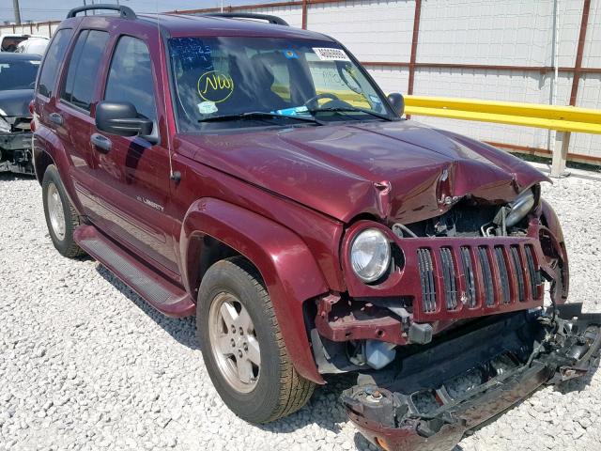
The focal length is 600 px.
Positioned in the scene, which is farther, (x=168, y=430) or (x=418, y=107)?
(x=418, y=107)

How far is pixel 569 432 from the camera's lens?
323 cm

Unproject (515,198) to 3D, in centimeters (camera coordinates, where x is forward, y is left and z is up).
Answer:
(334, -119, 15)

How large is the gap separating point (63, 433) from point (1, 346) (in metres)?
1.22

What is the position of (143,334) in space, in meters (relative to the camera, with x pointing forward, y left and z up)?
(4.29, 1.12, -0.78)

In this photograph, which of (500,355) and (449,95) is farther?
(449,95)

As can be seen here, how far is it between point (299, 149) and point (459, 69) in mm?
9562

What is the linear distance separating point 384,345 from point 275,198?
33.7 inches

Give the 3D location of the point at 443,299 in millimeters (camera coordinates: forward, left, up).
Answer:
(2652, -631, -325)

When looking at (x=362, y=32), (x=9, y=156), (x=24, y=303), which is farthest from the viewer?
(x=362, y=32)

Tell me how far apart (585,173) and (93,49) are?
7.17 meters

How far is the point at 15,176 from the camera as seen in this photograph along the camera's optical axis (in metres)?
9.55

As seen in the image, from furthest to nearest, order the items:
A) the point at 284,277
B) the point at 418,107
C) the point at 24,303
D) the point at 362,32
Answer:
the point at 362,32 → the point at 418,107 → the point at 24,303 → the point at 284,277

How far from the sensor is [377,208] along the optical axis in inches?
108

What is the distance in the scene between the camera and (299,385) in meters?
2.95

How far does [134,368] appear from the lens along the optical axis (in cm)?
385

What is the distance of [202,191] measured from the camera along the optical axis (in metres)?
3.31

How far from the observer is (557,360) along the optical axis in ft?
10.4

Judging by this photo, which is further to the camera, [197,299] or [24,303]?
[24,303]

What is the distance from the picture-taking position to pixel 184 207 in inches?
137

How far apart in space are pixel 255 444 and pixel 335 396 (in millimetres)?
596

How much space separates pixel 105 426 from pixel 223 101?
2019 mm

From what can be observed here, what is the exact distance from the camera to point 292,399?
2.98m
